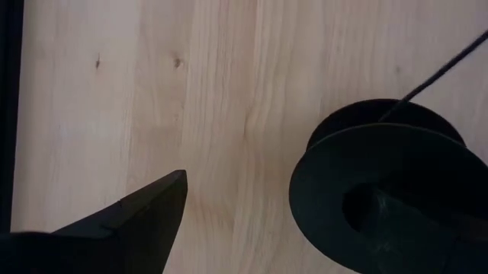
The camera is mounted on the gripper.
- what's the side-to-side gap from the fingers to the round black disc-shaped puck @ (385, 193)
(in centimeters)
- Right by 3.6 centimeters.
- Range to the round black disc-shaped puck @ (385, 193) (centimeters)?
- Roughly 8.1 centimeters.
